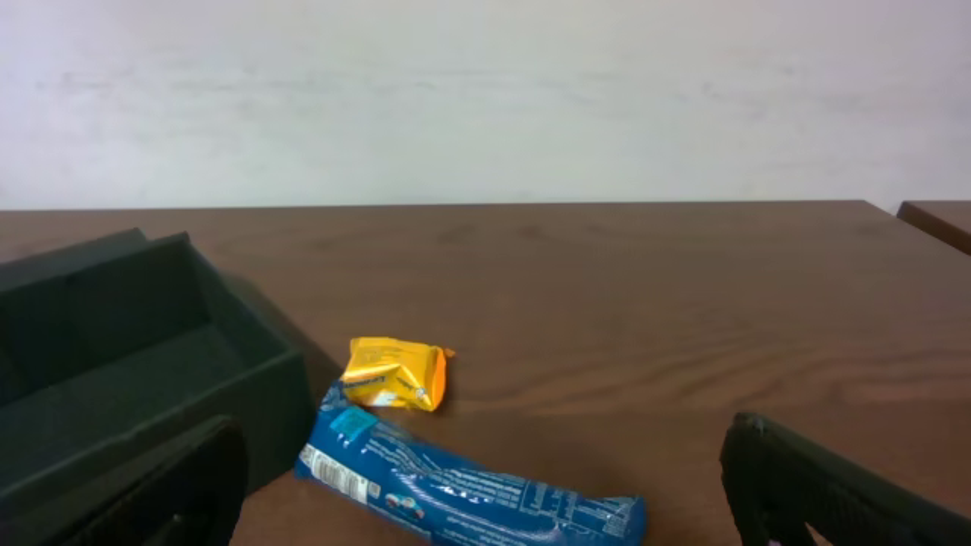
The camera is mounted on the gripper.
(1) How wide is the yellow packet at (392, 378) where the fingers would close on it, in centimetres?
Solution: 4.1 cm
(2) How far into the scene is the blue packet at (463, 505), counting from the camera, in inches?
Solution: 8.8 in
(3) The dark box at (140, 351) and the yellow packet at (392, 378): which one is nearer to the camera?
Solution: The yellow packet
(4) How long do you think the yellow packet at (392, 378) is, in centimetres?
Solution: 6.1 cm
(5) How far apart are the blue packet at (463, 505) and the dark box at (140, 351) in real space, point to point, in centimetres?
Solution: 29.1 cm
